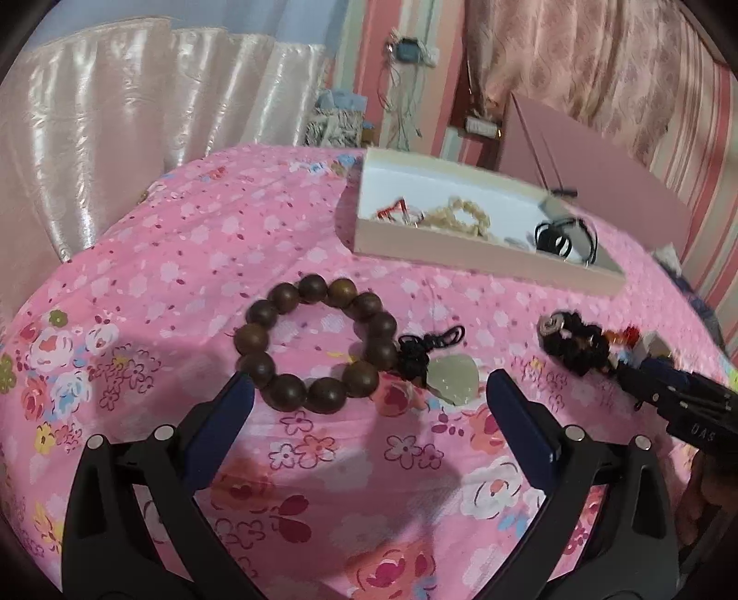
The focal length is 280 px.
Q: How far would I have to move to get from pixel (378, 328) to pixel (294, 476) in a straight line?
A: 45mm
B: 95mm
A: B
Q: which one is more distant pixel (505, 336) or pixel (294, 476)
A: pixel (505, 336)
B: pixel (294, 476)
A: A
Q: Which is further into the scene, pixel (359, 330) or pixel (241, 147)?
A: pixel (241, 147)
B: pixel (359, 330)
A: A
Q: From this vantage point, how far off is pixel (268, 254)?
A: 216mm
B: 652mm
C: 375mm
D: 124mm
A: A
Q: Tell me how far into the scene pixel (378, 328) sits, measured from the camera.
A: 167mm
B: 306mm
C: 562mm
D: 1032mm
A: A
